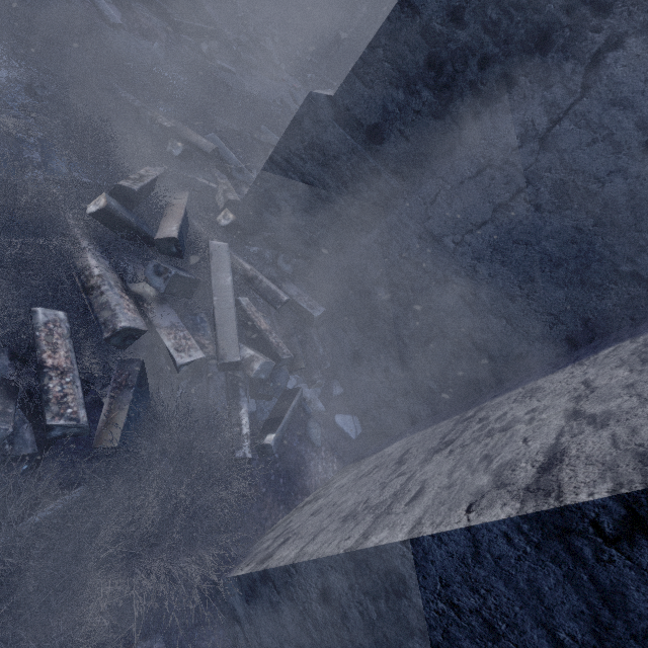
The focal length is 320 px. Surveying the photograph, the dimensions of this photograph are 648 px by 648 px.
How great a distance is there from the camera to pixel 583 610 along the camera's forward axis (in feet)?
3.31

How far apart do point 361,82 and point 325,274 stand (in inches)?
86.7

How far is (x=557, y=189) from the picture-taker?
9.53 ft

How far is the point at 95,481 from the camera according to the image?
86.8 inches

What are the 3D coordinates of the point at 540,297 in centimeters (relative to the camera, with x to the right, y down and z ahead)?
(204, -25, 306)

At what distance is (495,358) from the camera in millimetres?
3348

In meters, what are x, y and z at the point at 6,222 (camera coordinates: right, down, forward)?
(-2.49, -0.80, 2.54)

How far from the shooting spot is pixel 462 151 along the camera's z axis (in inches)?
131

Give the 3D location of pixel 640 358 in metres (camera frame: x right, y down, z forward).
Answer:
(1.79, 0.20, 1.83)

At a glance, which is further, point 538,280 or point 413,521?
point 538,280

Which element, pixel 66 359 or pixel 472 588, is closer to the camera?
pixel 472 588

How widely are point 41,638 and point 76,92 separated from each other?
17.4 ft

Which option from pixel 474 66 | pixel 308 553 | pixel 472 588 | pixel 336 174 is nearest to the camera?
pixel 472 588

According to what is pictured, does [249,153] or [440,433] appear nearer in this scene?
[440,433]

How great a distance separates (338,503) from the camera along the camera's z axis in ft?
8.17

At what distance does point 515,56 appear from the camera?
9.62 ft

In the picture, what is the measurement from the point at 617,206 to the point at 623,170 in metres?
0.28

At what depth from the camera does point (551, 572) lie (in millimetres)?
1052

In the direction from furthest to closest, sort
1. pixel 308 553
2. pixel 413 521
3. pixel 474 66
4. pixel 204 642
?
pixel 474 66 → pixel 204 642 → pixel 308 553 → pixel 413 521

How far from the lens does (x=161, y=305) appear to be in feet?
9.59

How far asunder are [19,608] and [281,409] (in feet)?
7.22

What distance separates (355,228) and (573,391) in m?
2.94

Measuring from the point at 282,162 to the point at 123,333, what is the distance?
2.62 metres
